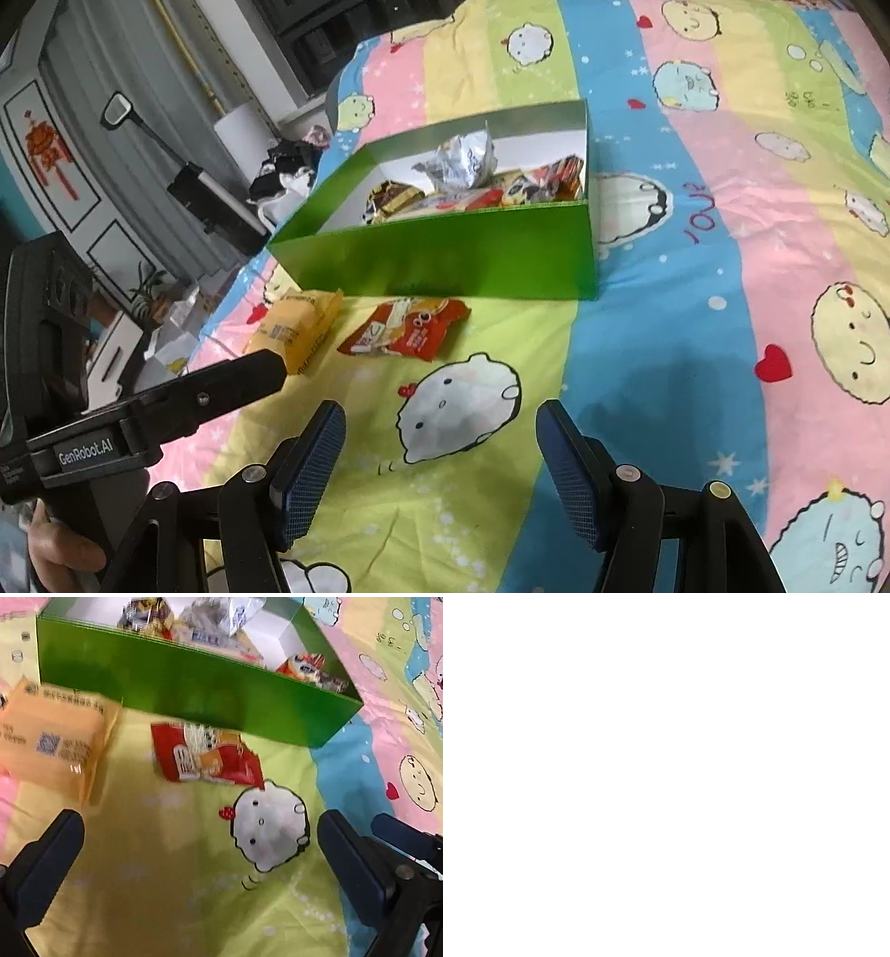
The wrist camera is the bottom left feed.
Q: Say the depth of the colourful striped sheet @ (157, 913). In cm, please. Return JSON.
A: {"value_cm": 15.0}
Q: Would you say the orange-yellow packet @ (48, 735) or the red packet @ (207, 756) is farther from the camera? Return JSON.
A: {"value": "red packet"}
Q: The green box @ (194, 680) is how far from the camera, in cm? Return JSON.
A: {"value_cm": 18.9}
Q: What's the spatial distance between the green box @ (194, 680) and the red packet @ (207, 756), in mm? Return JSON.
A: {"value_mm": 56}
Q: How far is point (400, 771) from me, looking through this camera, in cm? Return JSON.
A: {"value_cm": 33.5}
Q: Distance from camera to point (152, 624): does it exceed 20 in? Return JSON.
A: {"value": false}
